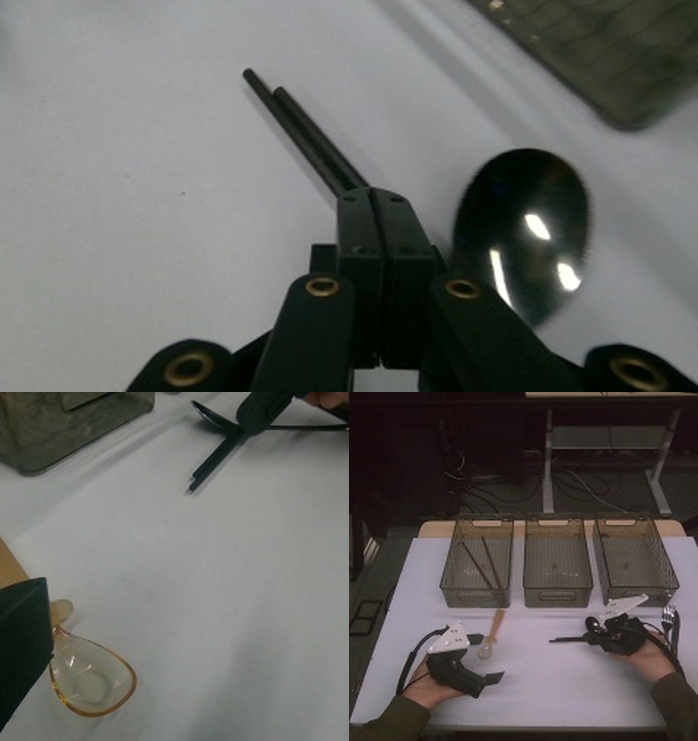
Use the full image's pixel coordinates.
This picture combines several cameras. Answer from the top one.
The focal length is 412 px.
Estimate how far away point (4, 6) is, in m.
0.186
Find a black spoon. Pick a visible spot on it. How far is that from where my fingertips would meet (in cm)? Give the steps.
Where the fingertips would meet: pixel (360, 214), depth ≈ 11.2 cm
Black spoon: pixel (523, 226), depth ≈ 10.8 cm
Forward = object depth − fingertip depth = 10.8 − 11.2 = -0.4 cm
Right of the fingertips ≈ 4.3 cm
Down from the fingertips ≈ 0.3 cm
Straight-line distance = √(forward² + right² + down²) = √((-0.4)² + 4.3² + 0.3²) = 4.3 cm
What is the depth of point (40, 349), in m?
0.117
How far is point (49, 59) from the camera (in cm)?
16.9
